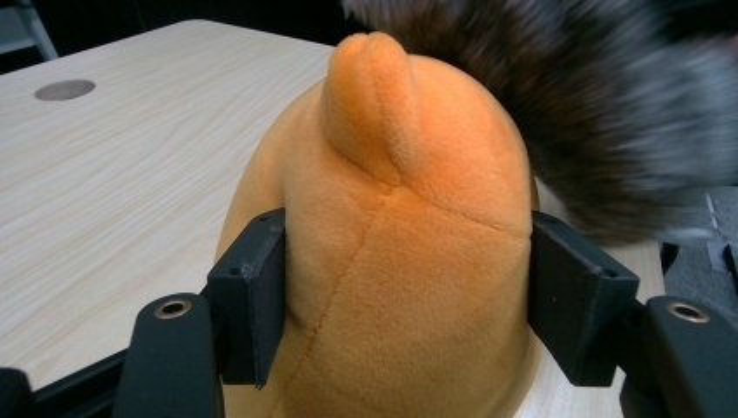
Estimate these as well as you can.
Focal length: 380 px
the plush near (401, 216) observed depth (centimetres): 7.7
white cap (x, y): Not in view
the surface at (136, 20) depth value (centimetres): 130.9
